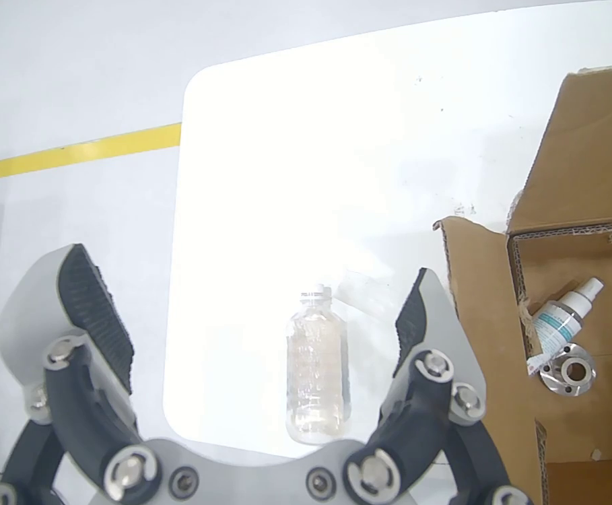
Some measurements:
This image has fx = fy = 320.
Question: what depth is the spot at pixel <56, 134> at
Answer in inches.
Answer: Roughly 50.8 in

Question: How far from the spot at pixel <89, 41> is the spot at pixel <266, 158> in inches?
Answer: Roughly 62.8 in

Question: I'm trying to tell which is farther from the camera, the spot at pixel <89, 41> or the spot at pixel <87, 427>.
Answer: The spot at pixel <89, 41>

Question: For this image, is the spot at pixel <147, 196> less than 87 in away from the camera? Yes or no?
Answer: Yes

